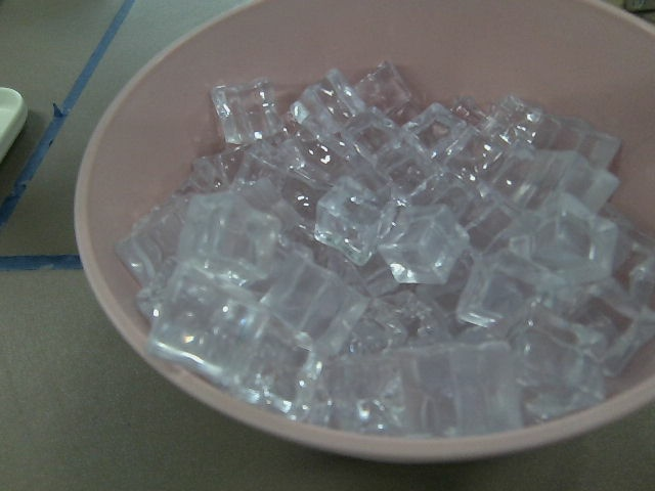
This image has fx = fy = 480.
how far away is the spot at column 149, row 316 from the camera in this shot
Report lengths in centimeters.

~13.5 centimetres

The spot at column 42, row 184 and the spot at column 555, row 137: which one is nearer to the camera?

The spot at column 555, row 137

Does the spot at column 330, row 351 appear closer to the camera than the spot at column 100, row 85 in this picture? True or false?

True

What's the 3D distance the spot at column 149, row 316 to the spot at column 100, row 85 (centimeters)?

~28.9 centimetres

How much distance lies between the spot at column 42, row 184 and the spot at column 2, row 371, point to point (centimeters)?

~12.6 centimetres

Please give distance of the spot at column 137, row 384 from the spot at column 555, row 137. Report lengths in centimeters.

~20.8 centimetres

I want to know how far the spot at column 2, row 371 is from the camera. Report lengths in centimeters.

~22.1 centimetres

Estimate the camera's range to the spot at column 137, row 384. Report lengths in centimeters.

~21.1 centimetres

